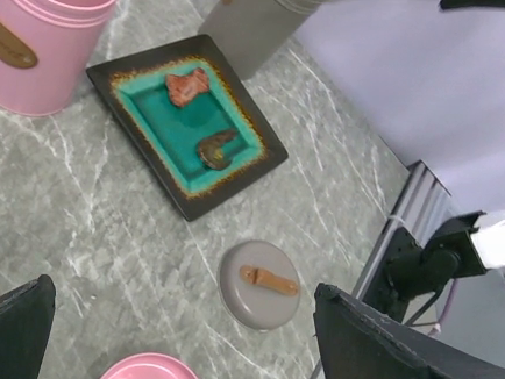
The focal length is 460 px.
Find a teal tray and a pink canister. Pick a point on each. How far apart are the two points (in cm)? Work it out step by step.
Teal tray: pixel (164, 130), depth ≈ 54.7 cm
Pink canister: pixel (48, 5), depth ≈ 34.7 cm
Difference in the image plane ≈ 9.0 cm
Depth difference = 54.7 − 34.7 = 20.0 cm
Total distance = √(difference in the image plane² + depth difference²) = √(9.0² + 20.0²) = 21.9 cm
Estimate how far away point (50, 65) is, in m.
0.408
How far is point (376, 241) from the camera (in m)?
0.705
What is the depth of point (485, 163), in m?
0.795
